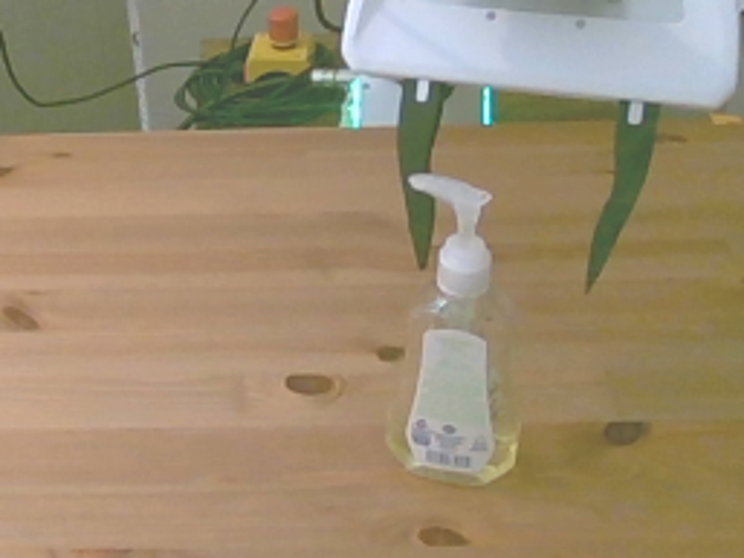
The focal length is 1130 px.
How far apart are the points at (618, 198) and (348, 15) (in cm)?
16.8
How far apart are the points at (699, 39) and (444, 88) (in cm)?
12.6
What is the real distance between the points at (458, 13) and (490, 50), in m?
0.026
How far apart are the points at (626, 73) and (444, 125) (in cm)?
9.4
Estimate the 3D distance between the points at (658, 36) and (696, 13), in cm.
2.0
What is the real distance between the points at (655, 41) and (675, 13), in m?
0.017
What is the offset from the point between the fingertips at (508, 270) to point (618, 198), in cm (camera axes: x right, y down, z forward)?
4.9, -3.8, -2.8
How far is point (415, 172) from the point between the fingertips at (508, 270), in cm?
7.2
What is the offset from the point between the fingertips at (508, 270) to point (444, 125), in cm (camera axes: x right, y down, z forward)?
-3.5, -7.7, -0.5
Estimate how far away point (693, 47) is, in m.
0.554
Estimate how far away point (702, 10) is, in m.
0.552
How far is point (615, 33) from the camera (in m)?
0.564
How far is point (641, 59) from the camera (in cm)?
56.1
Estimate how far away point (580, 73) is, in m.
0.569
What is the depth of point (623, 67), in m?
0.563
